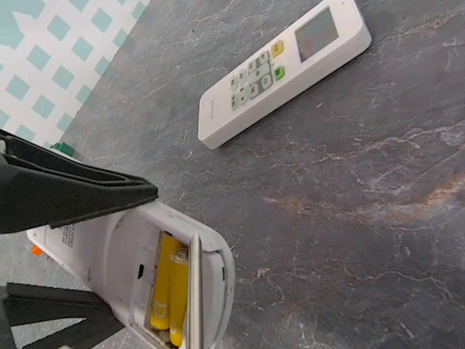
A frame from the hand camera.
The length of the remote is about 0.131 m.
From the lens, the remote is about 0.251 m away.
